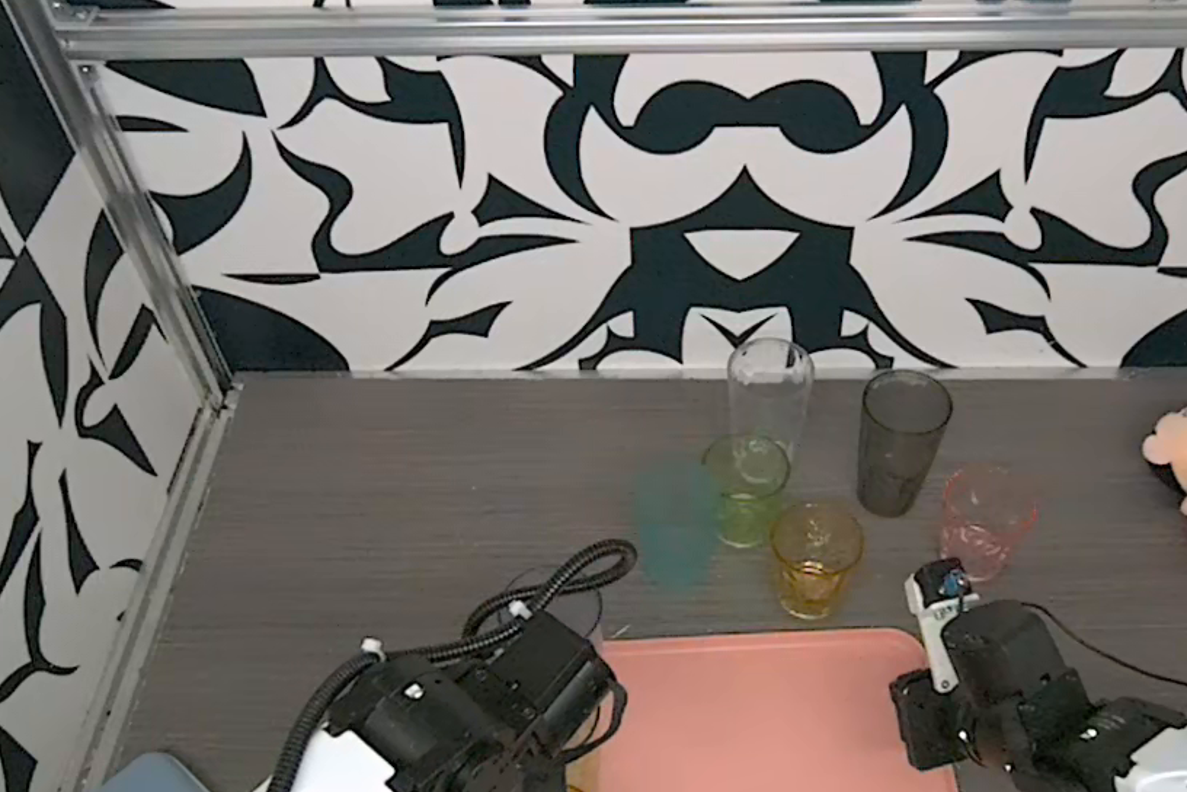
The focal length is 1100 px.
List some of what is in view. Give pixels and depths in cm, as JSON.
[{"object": "pink glass", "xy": [982, 524], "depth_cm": 110.6}, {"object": "teal glass", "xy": [680, 542], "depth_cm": 107.5}, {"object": "dark grey glass", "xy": [899, 433], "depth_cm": 104.8}, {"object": "clear tall glass", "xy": [768, 380], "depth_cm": 110.4}, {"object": "yellow short glass", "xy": [810, 546], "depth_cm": 103.4}, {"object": "green small glass", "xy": [746, 475], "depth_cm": 113.1}]
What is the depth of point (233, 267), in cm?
116.0
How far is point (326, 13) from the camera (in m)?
0.953
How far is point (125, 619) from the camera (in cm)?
109.8
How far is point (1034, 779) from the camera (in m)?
0.664
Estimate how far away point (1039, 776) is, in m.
0.661
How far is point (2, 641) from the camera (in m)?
0.918
